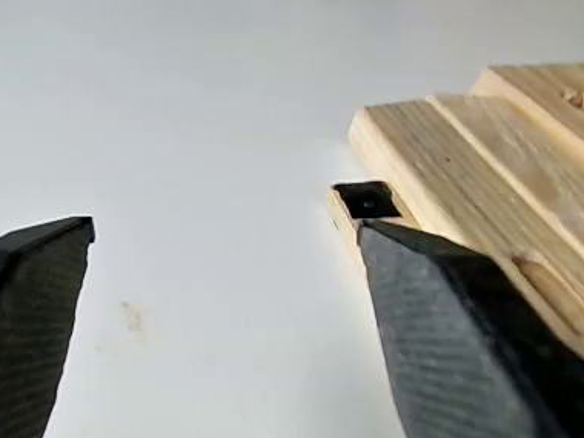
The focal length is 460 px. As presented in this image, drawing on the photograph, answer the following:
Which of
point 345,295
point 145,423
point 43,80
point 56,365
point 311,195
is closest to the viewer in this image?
point 56,365

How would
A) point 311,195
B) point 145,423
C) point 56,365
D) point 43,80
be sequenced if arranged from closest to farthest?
point 56,365 < point 145,423 < point 311,195 < point 43,80

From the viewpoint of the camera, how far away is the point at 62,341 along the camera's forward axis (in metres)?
0.080

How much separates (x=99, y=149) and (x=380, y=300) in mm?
162

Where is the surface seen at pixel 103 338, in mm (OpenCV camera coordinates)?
(-57, 36, 134)

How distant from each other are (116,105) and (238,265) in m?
0.128

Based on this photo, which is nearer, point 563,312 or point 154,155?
point 563,312

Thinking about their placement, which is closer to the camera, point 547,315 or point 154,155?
point 547,315

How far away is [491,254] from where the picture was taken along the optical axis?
154 mm

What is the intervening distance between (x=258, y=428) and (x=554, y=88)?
0.205m

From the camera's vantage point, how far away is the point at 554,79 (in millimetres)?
241

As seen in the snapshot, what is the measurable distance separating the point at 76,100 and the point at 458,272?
22.6 cm

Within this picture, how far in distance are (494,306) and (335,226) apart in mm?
121

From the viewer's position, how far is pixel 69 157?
0.197 meters

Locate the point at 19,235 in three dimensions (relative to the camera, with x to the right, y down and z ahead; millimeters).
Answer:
(-48, 3, 77)

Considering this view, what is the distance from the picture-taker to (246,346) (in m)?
0.140

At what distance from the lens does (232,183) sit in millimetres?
197

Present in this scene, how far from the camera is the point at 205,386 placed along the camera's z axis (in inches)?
5.03

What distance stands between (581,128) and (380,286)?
162 mm

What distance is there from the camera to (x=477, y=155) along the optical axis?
0.193m

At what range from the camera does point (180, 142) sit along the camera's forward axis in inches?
8.53

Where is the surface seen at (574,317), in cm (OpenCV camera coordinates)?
(7.6, 2.7, 14.0)

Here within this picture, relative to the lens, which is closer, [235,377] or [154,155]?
[235,377]
